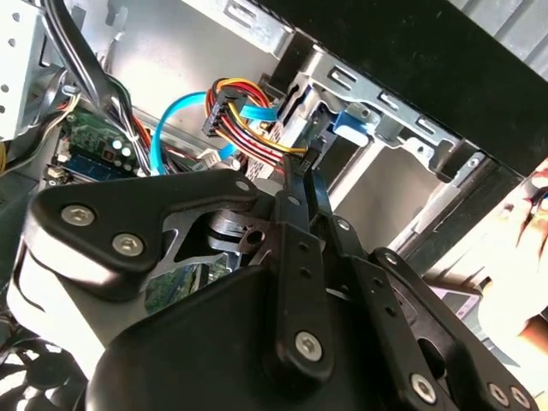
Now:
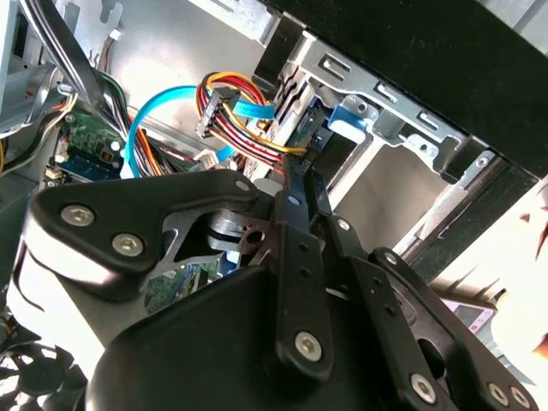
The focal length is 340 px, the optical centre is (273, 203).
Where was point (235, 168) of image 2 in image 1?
[237, 167]
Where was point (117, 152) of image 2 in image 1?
[119, 151]
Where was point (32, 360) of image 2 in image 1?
[37, 355]
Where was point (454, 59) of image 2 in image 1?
[450, 71]
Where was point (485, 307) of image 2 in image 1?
[471, 294]
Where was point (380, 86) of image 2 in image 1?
[383, 95]
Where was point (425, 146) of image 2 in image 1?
[422, 148]
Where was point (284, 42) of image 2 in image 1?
[297, 55]
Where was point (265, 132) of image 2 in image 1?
[267, 132]
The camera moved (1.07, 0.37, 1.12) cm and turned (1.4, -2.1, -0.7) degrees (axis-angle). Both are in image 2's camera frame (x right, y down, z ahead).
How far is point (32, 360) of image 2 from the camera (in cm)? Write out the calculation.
In image 1: (37, 355)
Lens distortion: small
Without the rotation = (37, 355) rotated by (-1.4, 2.1, 0.7) degrees = (51, 358)
Shift in x = 51 - 32 = 19 px
Pixels from centre = 51 - 273 = -222 px
Depth = (focal length * move right - pixels from centre * move ahead) / shift = (340 * 1.07 - (-222) * 1.12) / 19 = (363.8 - (-248.64)) / 19 = 612.44 / 19 = 32.2 cm
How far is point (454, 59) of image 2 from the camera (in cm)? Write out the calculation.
In image 1: (450, 71)
Lens distortion: small
Without the rotation = (450, 71) rotated by (-1.4, 2.1, 0.7) degrees = (466, 80)
Shift in y = 80 - 59 = 21 px
Pixels from centre = 80 - 203 = -123 px
Depth = (focal length * move down - pixels from centre * move ahead) / shift = (340 * 0.37 - (-123) * 1.12) / 21 = (125.8 - (-137.76)) / 21 = 263.56 / 21 = 12.6 cm
